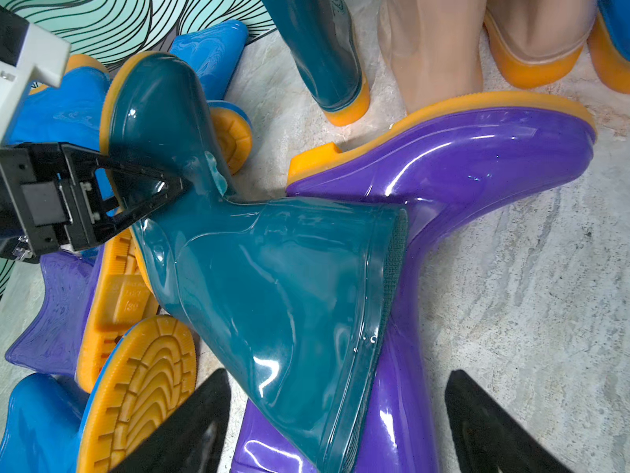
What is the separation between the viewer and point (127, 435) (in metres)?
0.24

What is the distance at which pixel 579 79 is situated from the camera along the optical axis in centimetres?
21.5

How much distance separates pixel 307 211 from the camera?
200 mm

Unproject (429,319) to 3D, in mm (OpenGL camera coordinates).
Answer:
(95, -63, -214)

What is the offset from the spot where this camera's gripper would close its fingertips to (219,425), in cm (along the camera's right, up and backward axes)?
(-4.0, -1.0, 0.2)

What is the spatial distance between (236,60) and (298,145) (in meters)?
0.24

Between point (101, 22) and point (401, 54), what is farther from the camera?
point (101, 22)

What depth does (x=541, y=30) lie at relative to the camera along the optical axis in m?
0.19

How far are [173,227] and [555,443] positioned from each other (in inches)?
12.79

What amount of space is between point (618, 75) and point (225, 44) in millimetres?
510

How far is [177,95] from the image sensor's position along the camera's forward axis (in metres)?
0.25

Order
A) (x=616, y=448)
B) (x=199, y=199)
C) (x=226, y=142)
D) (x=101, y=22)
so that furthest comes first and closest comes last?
(x=101, y=22)
(x=226, y=142)
(x=199, y=199)
(x=616, y=448)

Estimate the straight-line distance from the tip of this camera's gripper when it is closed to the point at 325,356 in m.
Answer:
0.08

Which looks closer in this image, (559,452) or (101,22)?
(559,452)

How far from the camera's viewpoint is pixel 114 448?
232 millimetres

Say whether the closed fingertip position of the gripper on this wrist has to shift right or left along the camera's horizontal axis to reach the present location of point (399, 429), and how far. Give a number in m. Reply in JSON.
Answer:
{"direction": "right", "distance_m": 0.046}

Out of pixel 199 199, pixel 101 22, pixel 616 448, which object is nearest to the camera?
pixel 616 448

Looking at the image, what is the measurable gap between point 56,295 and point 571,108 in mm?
628

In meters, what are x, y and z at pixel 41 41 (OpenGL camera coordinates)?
(-0.188, 0.126, -0.198)

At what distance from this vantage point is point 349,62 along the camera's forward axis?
264 millimetres

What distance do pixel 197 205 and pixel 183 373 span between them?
166 millimetres

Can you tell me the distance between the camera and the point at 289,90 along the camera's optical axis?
1.263 feet

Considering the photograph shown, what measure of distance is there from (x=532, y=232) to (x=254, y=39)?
53.5cm

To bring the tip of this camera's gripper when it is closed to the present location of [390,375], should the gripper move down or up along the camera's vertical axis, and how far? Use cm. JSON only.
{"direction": "down", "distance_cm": 3.4}

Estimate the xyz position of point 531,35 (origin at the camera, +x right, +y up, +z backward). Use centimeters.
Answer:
(17.2, 14.9, -19.6)

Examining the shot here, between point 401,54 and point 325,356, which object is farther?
point 401,54

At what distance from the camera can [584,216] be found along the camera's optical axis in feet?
0.62
